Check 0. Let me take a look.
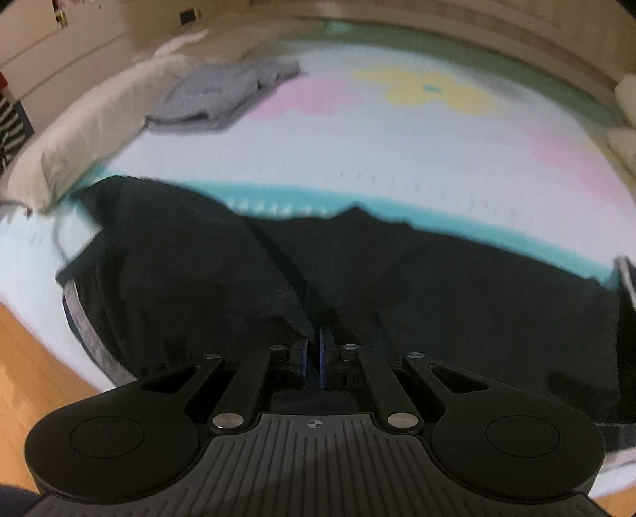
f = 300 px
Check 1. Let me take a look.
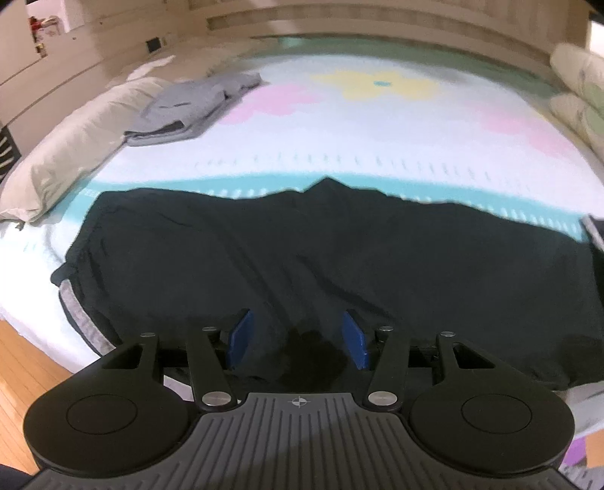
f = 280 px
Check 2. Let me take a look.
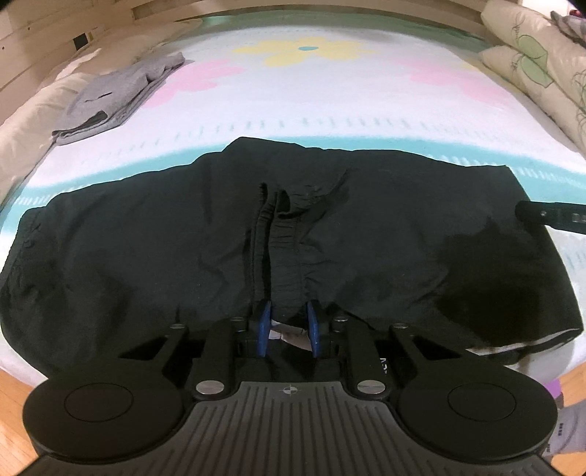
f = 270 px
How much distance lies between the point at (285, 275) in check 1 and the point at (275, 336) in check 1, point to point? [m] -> They're about 0.053 m apart.
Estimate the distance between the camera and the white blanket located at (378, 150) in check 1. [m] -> That's 0.383 m.
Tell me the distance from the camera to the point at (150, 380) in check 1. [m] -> About 0.063 m from the camera.
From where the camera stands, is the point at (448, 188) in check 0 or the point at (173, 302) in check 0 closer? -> The point at (173, 302) in check 0, I think.
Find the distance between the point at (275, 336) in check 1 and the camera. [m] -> The point at (275, 336) in check 1 sits about 0.193 m away.
